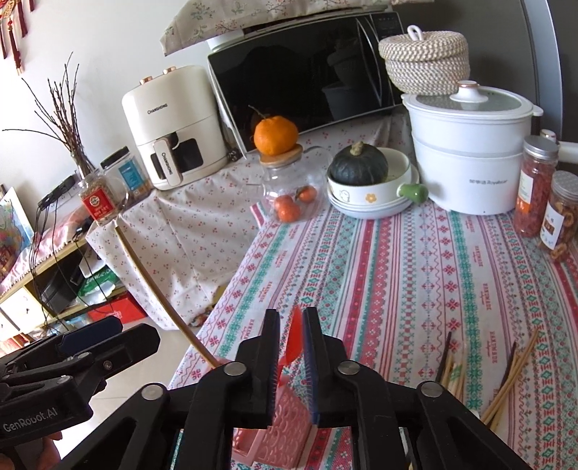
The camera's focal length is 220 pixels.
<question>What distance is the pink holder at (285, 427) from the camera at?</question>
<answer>0.185 m</answer>
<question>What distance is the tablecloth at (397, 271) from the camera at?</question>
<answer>0.354 m</answer>
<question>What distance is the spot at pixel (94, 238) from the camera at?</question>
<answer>0.646 m</answer>
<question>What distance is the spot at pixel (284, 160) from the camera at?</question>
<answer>0.470 m</answer>
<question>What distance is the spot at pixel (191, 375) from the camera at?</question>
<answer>0.318 m</answer>
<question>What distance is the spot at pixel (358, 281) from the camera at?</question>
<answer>0.364 m</answer>
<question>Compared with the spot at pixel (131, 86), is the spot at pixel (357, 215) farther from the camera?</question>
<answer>No</answer>
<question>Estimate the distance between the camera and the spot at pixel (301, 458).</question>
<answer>0.201 m</answer>
